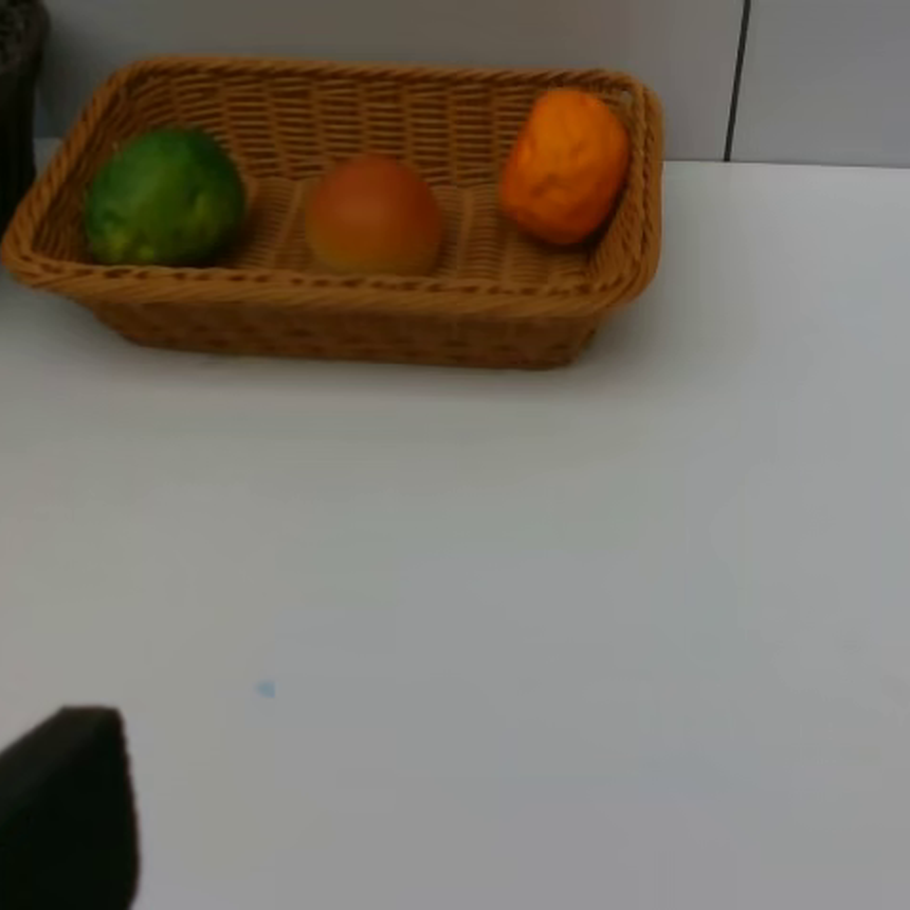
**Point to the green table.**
The camera can't see the green table from here.

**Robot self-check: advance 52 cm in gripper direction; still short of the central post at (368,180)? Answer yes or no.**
The camera can't see the central post from here.

**am i left of the tan basket at (349,319)
Answer yes or no.**
no

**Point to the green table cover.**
I can't find the green table cover in this picture.

